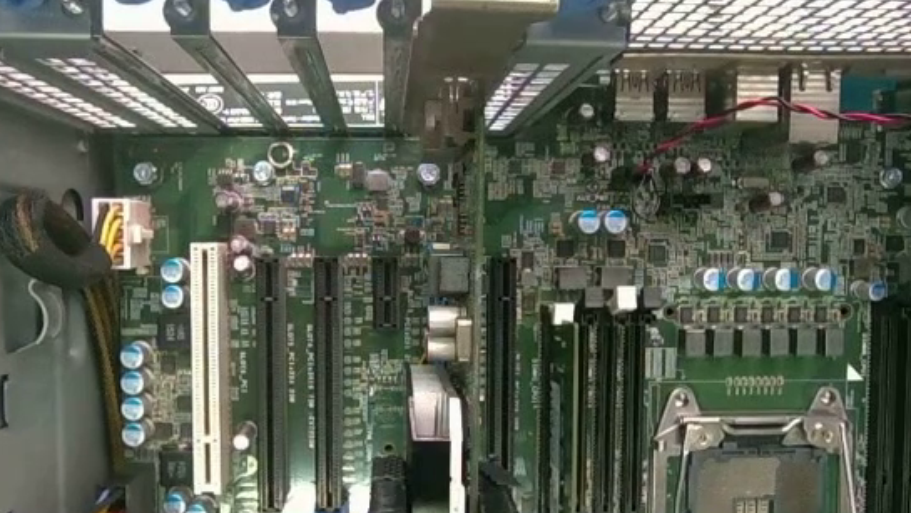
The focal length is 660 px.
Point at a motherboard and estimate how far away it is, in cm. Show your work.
Position in the image: (641, 325)
Edges: (126, 397), (871, 371)
Size in the image = sqrt((871 - 126)**2 + (397 - 371)**2) = 745 px
Real size ~ 27.3 cm
Distance from the camera = focal length * real size / size in the image = 660 * 27.3 / 745 = 24.2 cm
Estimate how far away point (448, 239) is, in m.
0.238
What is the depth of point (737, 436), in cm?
24.1
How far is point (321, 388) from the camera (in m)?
0.236
